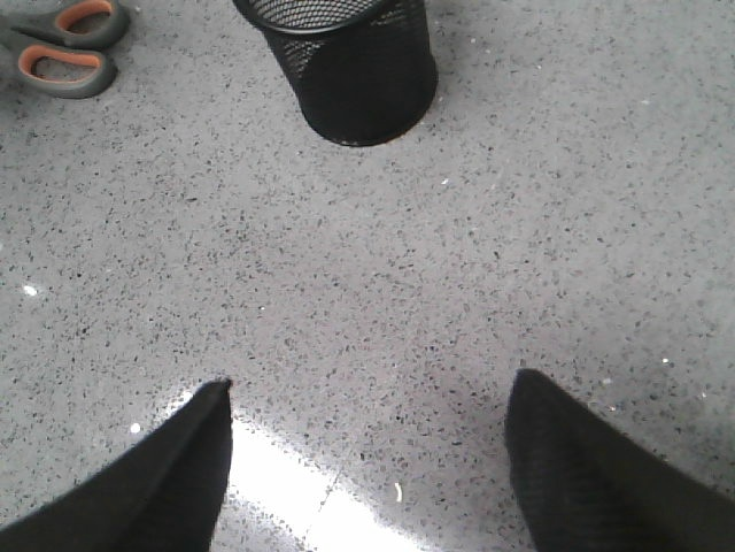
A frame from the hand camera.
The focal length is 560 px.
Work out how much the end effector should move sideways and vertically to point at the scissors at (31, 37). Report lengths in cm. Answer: 22.9 to the left / 8.0 up
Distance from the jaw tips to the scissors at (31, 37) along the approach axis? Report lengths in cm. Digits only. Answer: 32.3
